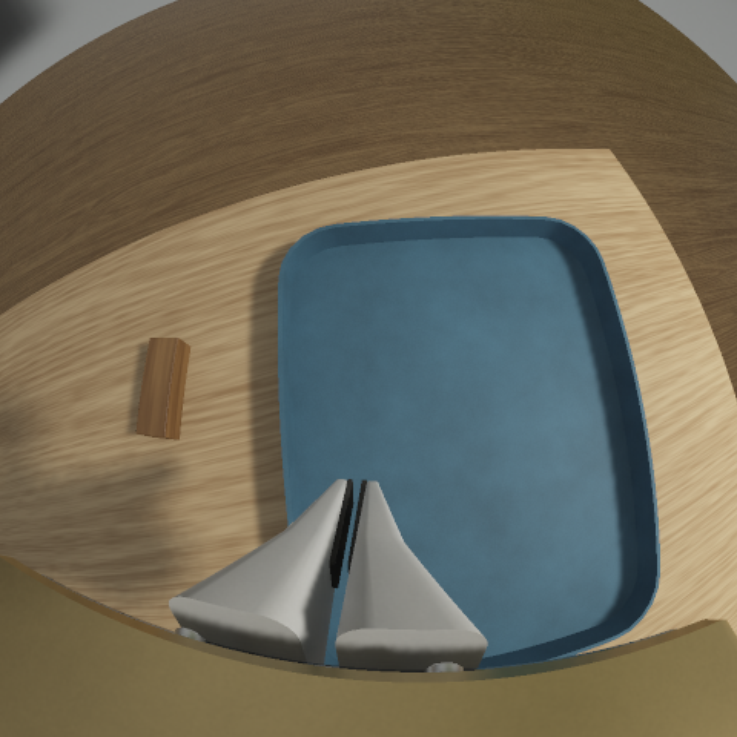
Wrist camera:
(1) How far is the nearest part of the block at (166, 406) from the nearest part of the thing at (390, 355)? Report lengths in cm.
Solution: About 7 centimetres
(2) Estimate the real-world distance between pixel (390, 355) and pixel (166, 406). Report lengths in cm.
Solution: About 13 centimetres
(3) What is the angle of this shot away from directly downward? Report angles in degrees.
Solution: About 16°
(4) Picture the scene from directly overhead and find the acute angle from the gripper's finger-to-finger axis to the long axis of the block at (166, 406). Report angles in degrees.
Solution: About 88°
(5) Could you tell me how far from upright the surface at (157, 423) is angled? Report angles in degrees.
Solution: About 88°
